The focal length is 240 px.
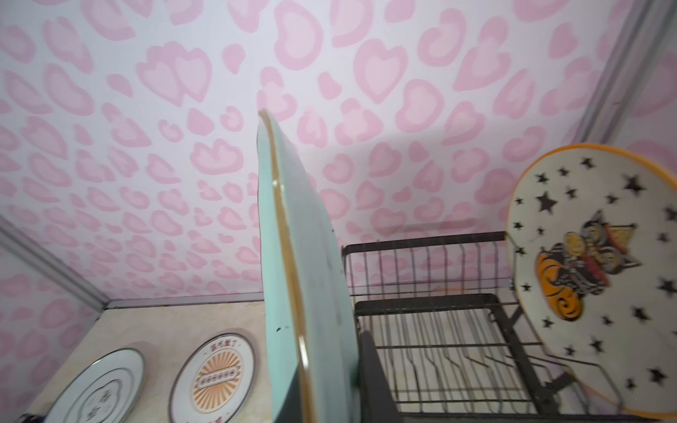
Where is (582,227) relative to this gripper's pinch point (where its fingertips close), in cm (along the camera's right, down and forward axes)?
(24.4, -3.8, 13.8)

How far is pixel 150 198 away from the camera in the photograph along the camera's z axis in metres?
0.499

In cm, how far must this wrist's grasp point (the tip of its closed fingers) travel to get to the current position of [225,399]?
52.8

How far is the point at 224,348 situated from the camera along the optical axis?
54.7 centimetres

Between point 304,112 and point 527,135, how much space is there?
0.350 m

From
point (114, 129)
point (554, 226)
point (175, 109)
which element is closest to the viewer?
point (554, 226)

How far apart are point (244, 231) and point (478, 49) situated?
514 millimetres

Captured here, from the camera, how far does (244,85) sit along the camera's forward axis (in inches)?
14.15

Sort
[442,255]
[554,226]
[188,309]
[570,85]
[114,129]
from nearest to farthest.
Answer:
[554,226], [570,85], [114,129], [442,255], [188,309]

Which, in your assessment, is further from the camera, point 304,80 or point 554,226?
point 304,80

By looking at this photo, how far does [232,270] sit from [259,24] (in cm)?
51.9

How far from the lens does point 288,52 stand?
330 millimetres

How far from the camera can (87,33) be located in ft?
1.091

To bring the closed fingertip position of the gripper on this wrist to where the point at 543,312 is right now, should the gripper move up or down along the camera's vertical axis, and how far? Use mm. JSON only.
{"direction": "down", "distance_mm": 62}

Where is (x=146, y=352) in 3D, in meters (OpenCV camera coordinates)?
(-0.469, 0.322, 0.584)

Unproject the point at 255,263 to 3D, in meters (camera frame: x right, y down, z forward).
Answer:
(-0.204, 0.119, 0.601)

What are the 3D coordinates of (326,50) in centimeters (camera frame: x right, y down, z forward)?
(-1.3, -20.9, 32.4)

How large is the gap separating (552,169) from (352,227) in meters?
0.331

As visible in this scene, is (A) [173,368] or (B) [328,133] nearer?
(B) [328,133]

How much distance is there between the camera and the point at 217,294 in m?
0.684

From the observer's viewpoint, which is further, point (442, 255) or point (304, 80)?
point (442, 255)

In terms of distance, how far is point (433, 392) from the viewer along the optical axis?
1.382 feet

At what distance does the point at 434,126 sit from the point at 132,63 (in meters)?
0.464

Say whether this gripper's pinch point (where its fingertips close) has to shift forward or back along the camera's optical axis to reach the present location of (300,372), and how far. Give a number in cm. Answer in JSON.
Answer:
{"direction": "back", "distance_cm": 2.7}

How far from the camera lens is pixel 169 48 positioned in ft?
1.106

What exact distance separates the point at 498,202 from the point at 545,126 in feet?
0.450

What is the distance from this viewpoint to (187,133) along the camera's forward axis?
410 mm
